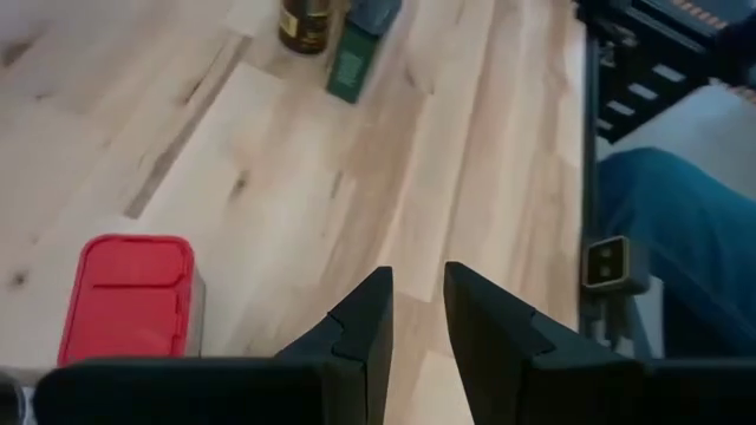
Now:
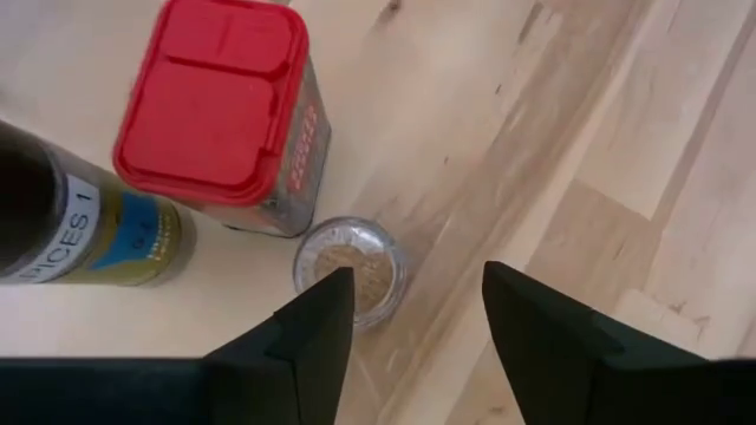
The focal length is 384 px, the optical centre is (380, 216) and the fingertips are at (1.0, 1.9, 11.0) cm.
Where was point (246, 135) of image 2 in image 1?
[159, 329]
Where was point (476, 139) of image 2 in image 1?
[313, 272]
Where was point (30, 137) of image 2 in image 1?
out of view
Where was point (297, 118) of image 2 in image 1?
[191, 307]
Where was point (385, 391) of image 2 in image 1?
out of view
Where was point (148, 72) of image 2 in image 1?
[77, 300]
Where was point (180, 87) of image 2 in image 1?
[105, 306]
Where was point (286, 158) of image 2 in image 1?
[188, 334]
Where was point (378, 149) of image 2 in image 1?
[244, 292]
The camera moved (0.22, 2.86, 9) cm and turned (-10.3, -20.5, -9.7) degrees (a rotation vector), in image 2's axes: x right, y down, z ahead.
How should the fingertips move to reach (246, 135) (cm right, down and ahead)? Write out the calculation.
In image 1: (159, 329)
Lens distortion: small
With the camera's turn undone = (159, 329) rotated by (10.3, 20.5, 9.7) degrees = (312, 225)
Shift in y = 225 - 135 = 90 px
Pixels from centre = 225 - 216 = 9 px
Depth = (focal length × move down - pixels from centre × move ahead) / shift = (384 × 2.86 - 9 × 9) / 90 = (1098.24 - 81) / 90 = 1017.24 / 90 = 11.3 cm
Right of the camera = (x - centre x) × depth / focal length = (246 - 380) × 11.3 / 384 = -3.9 cm
Down from the camera = (y - centre y) × depth / focal length = (135 - 216) × 11.3 / 384 = -2.4 cm
Offset = (right, down, depth) - fingertips = (-3.9, -2.4, 11.3) - (1.0, 1.9, 11.0) = (-4.9, -4.3, 0.3) cm
Between the fingers? no
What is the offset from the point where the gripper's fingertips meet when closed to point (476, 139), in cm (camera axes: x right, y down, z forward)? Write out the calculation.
In image 1: (313, 272)
Lens distortion: small
With the camera's turn undone = (313, 272) rotated by (10.3, 20.5, 9.7) degrees = (449, 202)
Shift in y = 202 - 139 = 63 px
Pixels from centre = 202 - 216 = -14 px
Depth = (focal length × move down - pixels from centre × move ahead) / shift = (384 × 2.86 - (-14) × 9) / 63 = (1098.24 - (-126)) / 63 = 1224.24 / 63 = 19.4 cm
Right of the camera = (x - centre x) × depth / focal length = (476 - 380) × 19.4 / 384 = 4.8 cm
Down from the camera = (y - centre y) × depth / focal length = (139 - 216) × 19.4 / 384 = -3.9 cm
Offset = (right, down, depth) - fingertips = (4.8, -3.9, 19.4) - (1.0, 1.9, 11.0) = (3.8, -5.8, 8.4) cm
Between the fingers? no
